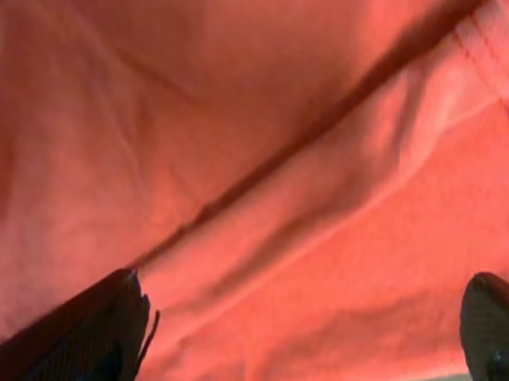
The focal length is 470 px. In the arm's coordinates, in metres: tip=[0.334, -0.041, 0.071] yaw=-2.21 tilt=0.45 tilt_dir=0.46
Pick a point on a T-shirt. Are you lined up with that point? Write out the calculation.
T-shirt: at (230, 77)
Where the gripper would land: (393, 174)
Error right in the picture ≈ -0.066 m
Error up in the picture ≈ 0.030 m
Picture right, in the arm's axes = (cos(yaw), sin(yaw)) = (cos(-2.21), sin(-2.21)) = (-0.597, -0.803)
Picture up, in the arm's axes = (-sin(yaw), cos(yaw)) = (0.803, -0.597)
Move = error right * picture right + error up * picture up = -0.066 * (-0.597, -0.803) + 0.030 * (0.803, -0.597) = (0.063, 0.035) m
New position = tip + move = (0.334, -0.041) + (0.063, 0.035) = (0.397, -0.006) m
Length of the move = sqrt(0.063^2 + 0.035^2) = 0.072 m
Lined up (within 0.02 m)? 0.072 >= 0.02, so no
